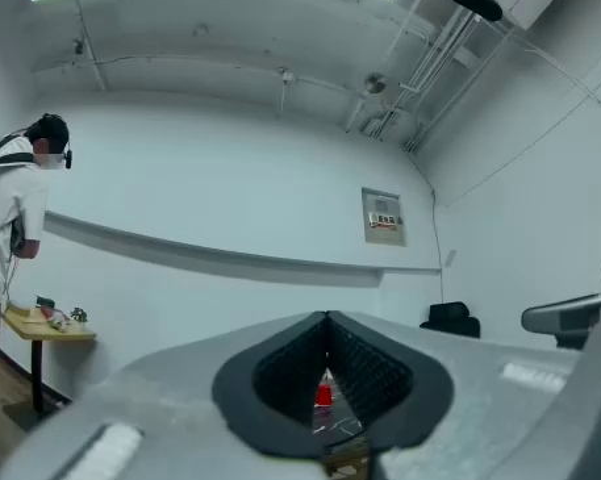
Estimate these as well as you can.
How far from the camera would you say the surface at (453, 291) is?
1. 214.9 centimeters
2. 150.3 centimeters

2

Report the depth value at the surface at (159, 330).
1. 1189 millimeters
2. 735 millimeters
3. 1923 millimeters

1

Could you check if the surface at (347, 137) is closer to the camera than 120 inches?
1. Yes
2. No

1

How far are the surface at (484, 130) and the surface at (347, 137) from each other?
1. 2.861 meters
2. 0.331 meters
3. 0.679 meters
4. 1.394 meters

4

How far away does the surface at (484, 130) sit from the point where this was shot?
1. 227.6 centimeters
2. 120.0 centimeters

2

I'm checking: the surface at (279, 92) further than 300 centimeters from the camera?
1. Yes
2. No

2

